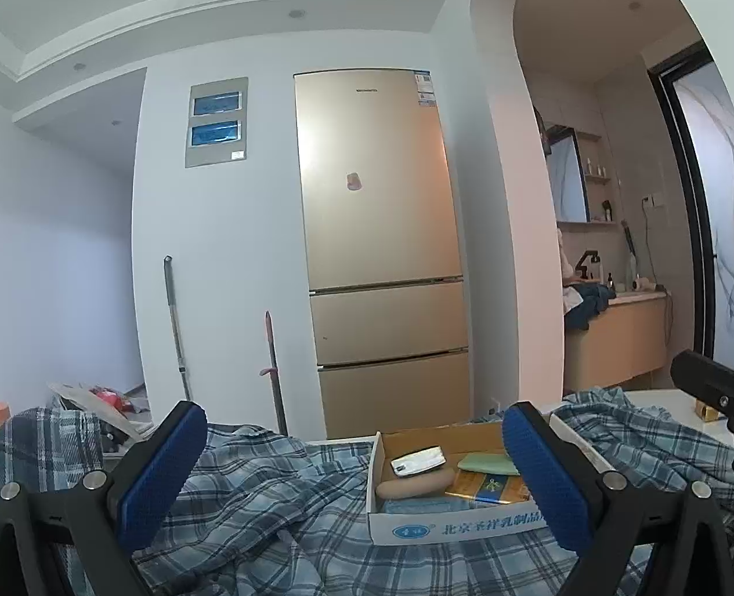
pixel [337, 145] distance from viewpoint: 44.2 in
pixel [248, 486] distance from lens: 13.1 in
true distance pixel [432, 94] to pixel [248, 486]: 52.2 in
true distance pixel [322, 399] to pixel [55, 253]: 104.0 in
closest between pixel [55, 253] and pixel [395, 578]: pixel [395, 578]
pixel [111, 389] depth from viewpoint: 103.6 in
